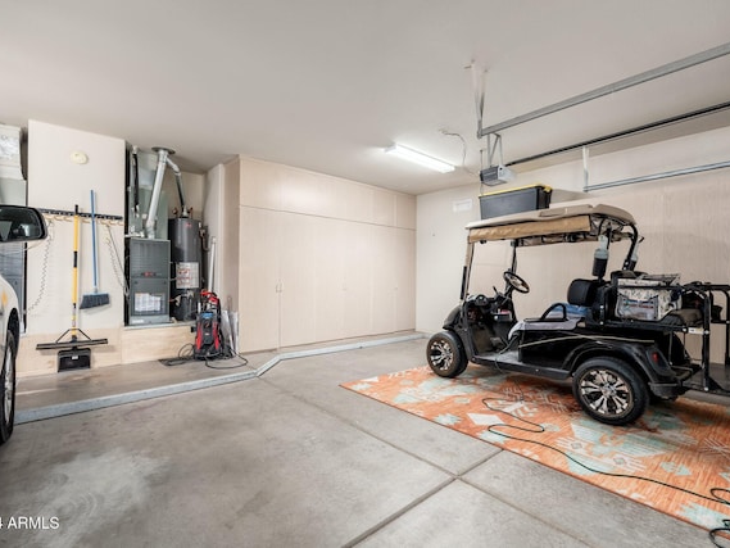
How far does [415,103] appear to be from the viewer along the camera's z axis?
3705 millimetres

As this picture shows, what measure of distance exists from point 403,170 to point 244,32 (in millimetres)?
3671

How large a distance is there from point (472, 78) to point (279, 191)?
3582 mm

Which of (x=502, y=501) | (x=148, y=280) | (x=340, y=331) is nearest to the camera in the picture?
(x=502, y=501)

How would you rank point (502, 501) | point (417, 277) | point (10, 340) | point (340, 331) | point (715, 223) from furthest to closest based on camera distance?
1. point (417, 277)
2. point (340, 331)
3. point (715, 223)
4. point (10, 340)
5. point (502, 501)

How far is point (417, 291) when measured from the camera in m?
7.93

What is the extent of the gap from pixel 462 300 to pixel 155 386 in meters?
3.56

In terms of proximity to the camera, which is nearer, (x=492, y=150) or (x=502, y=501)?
(x=502, y=501)

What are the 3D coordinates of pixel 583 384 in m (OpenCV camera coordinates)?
(1.97, 0.99, 3.16)

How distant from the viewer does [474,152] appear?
510cm

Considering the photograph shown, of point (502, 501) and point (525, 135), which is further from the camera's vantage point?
point (525, 135)

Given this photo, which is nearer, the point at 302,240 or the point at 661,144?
the point at 661,144

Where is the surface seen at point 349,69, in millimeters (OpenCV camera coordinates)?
(-130, -1792, 3159)

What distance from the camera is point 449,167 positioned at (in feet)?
18.7

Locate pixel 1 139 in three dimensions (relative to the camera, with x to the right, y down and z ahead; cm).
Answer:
(-437, -163, 449)

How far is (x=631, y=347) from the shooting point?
291 cm

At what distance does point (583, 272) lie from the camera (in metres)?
5.02

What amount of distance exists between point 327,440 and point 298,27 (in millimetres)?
3105

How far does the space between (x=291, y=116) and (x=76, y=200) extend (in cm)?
310

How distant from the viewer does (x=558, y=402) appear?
354cm

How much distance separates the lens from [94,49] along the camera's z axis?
2.94 metres

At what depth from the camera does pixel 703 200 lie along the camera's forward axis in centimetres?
403

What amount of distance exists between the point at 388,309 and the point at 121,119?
526cm
